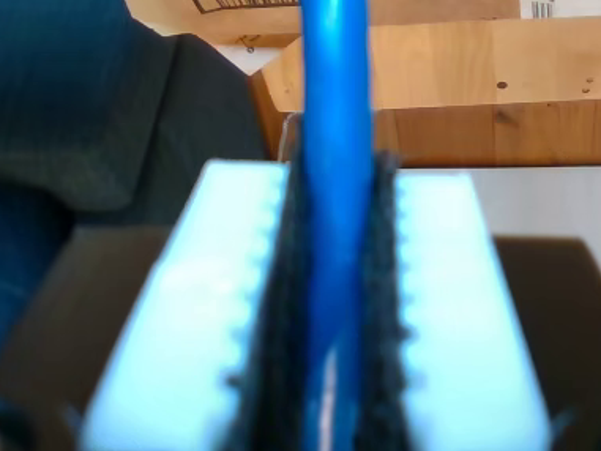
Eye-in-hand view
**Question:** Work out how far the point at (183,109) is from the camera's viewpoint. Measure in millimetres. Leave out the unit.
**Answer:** 1294

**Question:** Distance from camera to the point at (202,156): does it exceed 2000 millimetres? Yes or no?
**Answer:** no

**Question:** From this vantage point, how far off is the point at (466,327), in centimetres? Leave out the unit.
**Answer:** 8.1

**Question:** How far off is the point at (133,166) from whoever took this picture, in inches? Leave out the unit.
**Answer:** 45.6

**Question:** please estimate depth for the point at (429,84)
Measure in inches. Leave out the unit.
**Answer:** 27.6

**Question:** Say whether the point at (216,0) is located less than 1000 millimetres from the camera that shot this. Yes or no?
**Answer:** yes

